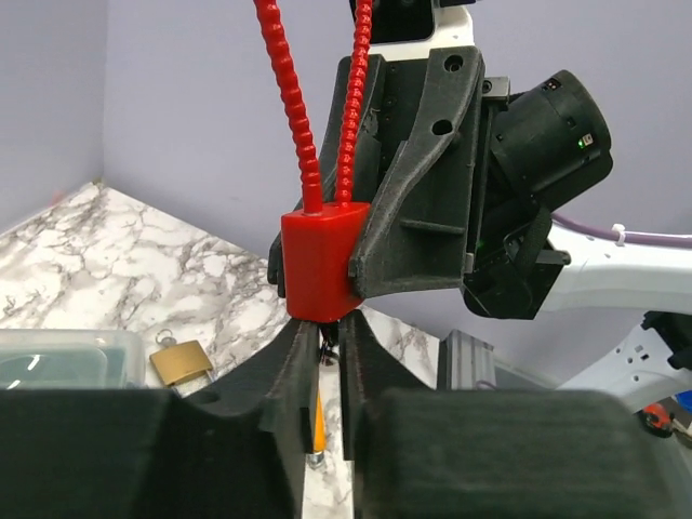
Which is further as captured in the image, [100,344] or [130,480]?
[100,344]

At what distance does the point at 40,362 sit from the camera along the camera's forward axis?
295mm

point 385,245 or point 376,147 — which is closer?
point 385,245

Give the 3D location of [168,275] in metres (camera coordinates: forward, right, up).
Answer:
(0.680, -0.292, -0.017)

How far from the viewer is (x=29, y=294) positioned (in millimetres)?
565

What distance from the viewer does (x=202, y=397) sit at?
7.1 centimetres

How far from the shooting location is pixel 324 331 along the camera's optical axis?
0.132 meters

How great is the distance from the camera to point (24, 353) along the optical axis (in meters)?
0.297

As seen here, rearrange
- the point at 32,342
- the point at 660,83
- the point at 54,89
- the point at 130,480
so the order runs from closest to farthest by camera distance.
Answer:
the point at 130,480 < the point at 32,342 < the point at 660,83 < the point at 54,89

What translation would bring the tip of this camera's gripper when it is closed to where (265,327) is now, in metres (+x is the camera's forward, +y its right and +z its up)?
(0.529, -0.128, -0.081)

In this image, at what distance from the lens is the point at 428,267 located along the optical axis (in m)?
0.177

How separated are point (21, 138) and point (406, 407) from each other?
2.445 feet

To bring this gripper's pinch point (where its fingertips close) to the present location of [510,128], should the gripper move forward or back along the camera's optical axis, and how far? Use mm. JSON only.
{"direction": "forward", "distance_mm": 97}

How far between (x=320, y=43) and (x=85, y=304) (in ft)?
1.628

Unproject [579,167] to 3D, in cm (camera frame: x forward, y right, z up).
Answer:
(24.7, 13.5, 5.7)

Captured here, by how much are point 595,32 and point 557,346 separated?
547 millimetres

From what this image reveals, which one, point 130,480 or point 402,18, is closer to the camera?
point 130,480

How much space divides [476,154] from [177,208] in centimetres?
74.3

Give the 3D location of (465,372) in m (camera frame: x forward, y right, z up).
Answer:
(0.770, 0.211, -0.196)

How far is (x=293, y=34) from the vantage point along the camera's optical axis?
0.611m

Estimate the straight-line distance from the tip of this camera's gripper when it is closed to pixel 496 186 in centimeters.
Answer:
16.9

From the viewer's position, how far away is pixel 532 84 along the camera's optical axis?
22.31 inches

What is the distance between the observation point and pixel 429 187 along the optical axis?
0.176m

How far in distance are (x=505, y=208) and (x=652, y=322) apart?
26.4 cm

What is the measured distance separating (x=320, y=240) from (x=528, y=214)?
19.9 centimetres

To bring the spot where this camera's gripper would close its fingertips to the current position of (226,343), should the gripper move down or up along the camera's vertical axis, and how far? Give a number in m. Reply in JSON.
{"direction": "down", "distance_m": 0.098}

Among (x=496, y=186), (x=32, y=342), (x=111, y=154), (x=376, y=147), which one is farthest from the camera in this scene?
(x=111, y=154)
